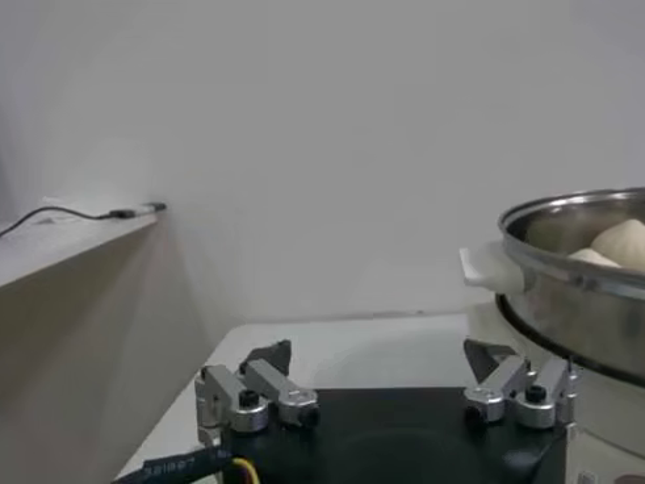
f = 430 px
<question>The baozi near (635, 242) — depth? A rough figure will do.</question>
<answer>I'd estimate 39 cm.</answer>
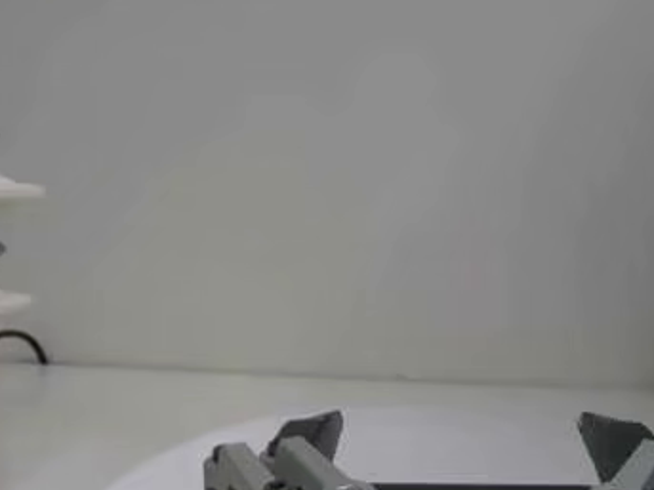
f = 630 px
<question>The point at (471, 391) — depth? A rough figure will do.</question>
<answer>I'd estimate 61 cm.</answer>
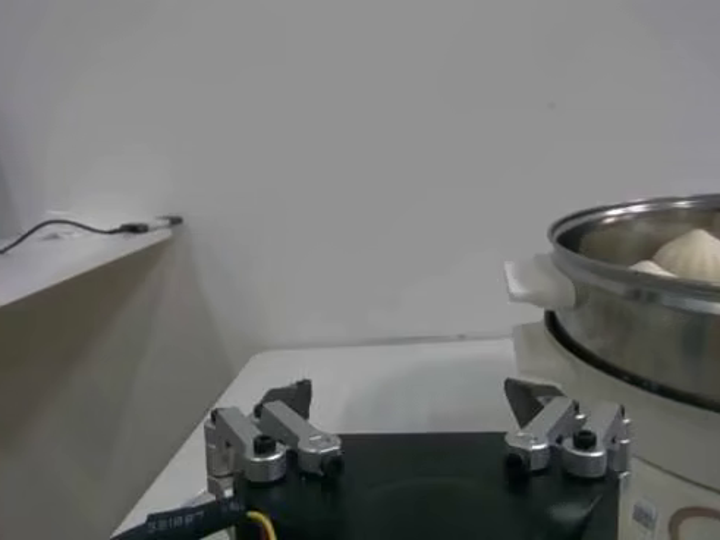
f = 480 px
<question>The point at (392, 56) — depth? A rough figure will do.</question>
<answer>I'd estimate 63 cm.</answer>
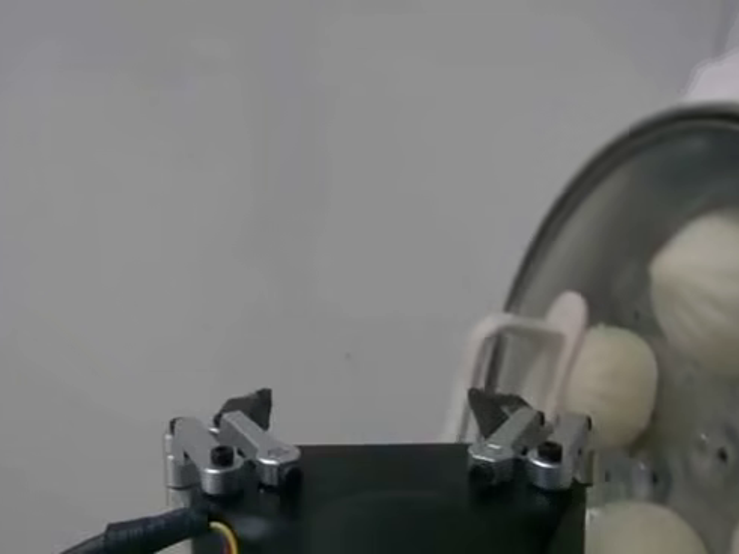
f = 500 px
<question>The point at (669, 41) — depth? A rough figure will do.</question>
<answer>I'd estimate 54 cm.</answer>
